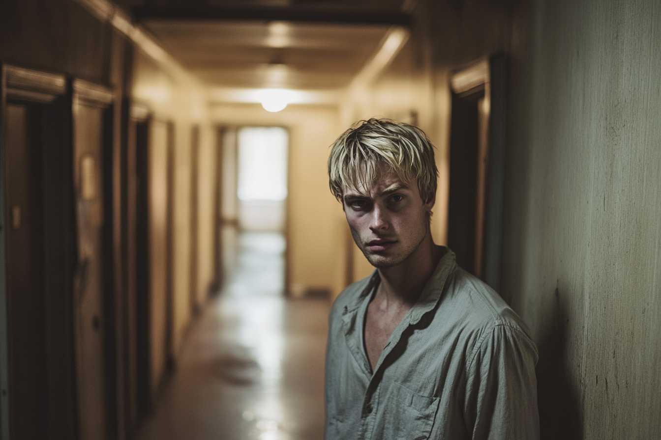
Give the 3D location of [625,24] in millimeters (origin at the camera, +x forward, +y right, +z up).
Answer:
(1017, 567, 375)

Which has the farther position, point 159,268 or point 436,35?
point 159,268

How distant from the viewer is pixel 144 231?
159 inches

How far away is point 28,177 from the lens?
94.3 inches

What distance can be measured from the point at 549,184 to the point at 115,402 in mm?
2936

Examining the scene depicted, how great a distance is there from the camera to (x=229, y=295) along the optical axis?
738cm

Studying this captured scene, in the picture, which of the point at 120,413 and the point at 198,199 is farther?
the point at 198,199

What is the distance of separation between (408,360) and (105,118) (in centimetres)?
257

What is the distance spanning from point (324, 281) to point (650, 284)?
7.10m

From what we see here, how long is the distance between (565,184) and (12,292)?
2.19 metres

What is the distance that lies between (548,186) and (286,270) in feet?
21.4

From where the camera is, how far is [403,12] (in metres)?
3.22

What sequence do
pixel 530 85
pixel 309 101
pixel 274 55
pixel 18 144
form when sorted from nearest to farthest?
pixel 530 85 < pixel 18 144 < pixel 274 55 < pixel 309 101

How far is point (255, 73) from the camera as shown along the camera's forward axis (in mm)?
5398

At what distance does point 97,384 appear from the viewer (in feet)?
10.2

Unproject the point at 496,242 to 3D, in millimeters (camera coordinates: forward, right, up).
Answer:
(1742, 546, -75)

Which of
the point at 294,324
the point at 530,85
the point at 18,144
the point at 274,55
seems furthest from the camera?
the point at 294,324

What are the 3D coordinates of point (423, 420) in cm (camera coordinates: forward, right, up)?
(117, 20, -44)

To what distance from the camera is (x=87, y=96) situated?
2.70 metres

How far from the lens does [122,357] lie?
3455 mm

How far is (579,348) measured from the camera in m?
1.19

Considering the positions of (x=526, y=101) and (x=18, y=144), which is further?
(x=18, y=144)

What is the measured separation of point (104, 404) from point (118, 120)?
174 cm
